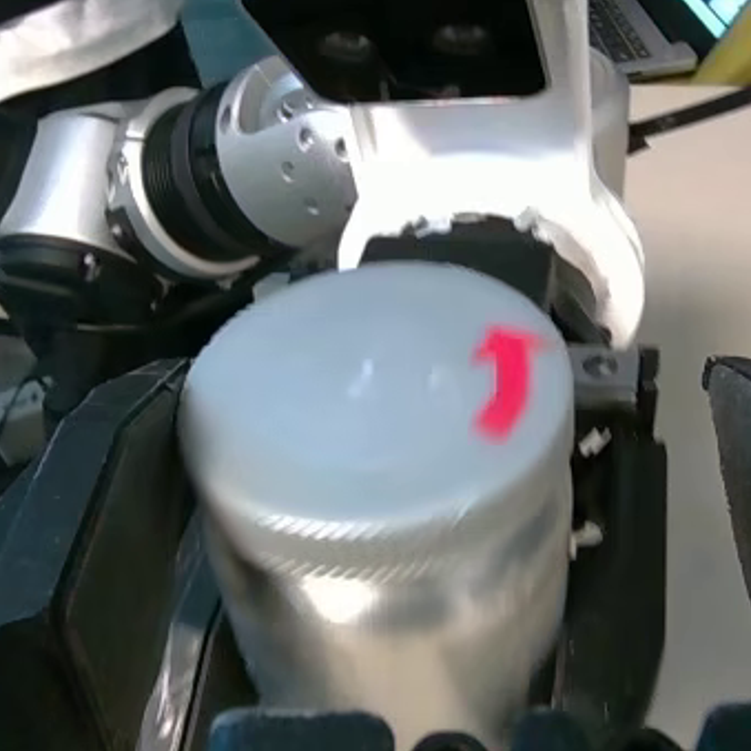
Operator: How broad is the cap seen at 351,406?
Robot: The cap seen at 351,406: about 5.1 cm.
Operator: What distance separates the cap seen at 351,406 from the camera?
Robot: Its depth is about 11.2 cm.
